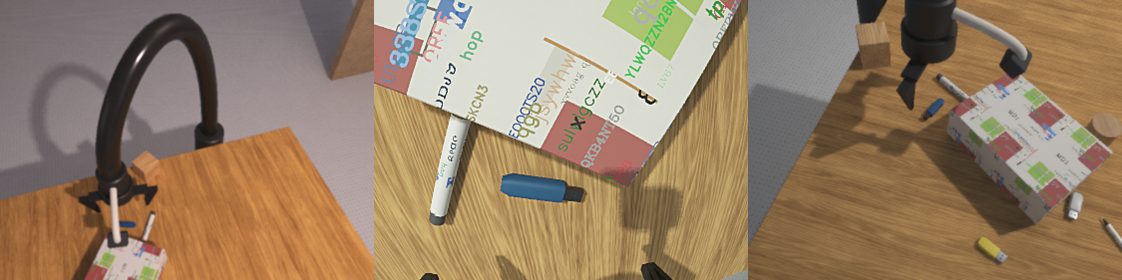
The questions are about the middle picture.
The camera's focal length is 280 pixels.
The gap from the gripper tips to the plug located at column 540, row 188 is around 0.052 m.
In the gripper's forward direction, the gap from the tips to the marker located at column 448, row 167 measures 0.047 m.
